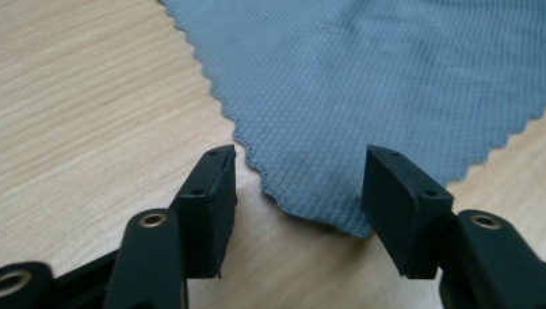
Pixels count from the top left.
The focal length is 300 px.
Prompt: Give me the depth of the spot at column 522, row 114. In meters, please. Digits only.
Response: 0.130

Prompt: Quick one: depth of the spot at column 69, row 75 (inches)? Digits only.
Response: 5.6

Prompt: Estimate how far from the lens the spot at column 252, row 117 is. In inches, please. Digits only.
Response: 5.1

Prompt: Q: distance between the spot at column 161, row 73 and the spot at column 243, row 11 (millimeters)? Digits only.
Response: 62

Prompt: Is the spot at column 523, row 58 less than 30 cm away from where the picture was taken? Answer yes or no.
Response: Yes

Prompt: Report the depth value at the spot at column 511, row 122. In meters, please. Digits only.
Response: 0.128

